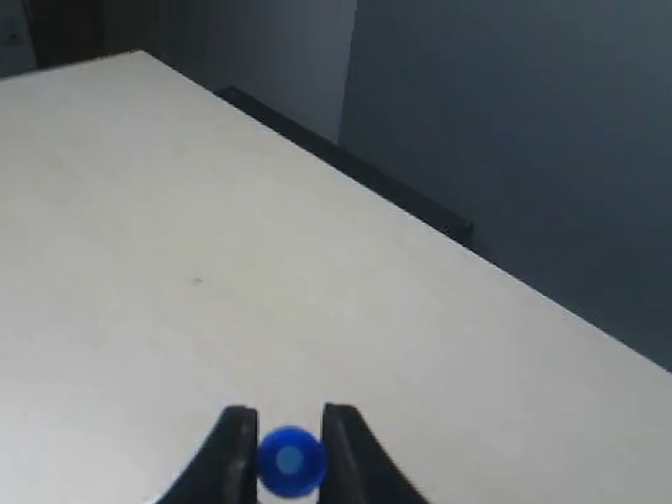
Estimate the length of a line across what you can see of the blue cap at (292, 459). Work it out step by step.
Real size ≈ 1.2 cm
Endpoints: (292, 426), (292, 498)
Size in the image = 498 - 426 = 72 px
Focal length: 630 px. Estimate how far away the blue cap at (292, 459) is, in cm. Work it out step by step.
Depth = focal length * real size / size in the image = 630 * 1.2 / 72 = 10.5 cm
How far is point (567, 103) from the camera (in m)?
0.72
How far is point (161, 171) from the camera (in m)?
0.58
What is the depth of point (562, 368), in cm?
42.2
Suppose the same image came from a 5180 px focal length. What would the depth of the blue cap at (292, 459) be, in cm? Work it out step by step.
Depth = focal length * real size / size in the image = 5180 * 1.2 / 72 = 86.3 cm
